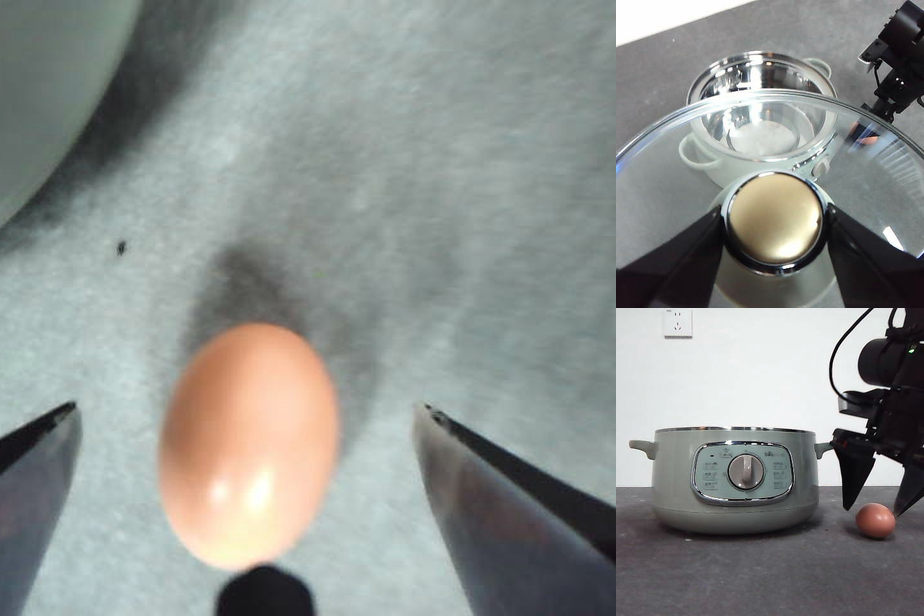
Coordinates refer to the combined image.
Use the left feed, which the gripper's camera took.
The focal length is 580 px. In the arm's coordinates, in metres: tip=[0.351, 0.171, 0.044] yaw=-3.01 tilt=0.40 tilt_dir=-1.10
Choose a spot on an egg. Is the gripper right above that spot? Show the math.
Egg: pixel (248, 443)
Where the gripper would land: (257, 417)
Gap right in the picture ≈ -0.001 m
Gap up in the picture ≈ -0.004 m
Picture right, in the arm's axes = (cos(yaw), sin(yaw)) = (cos(-3.01), sin(-3.01)) = (-0.991, -0.131)
Picture up, in the arm's axes = (-sin(yaw), cos(yaw)) = (0.131, -0.991)
Move = gap right × picture right + gap up × picture up = -0.001 × (-0.991, -0.131) + (-0.004) × (0.131, -0.991) = (0.000, 0.004) m
Goal = tip + move = (0.351, 0.171) + (0.000, 0.004) = (0.351, 0.175) m
Distance to move = √(0.000² + 0.004²) = 0.004 m
Lined up (within 0.02 m)? 0.004 < 0.02, so yes
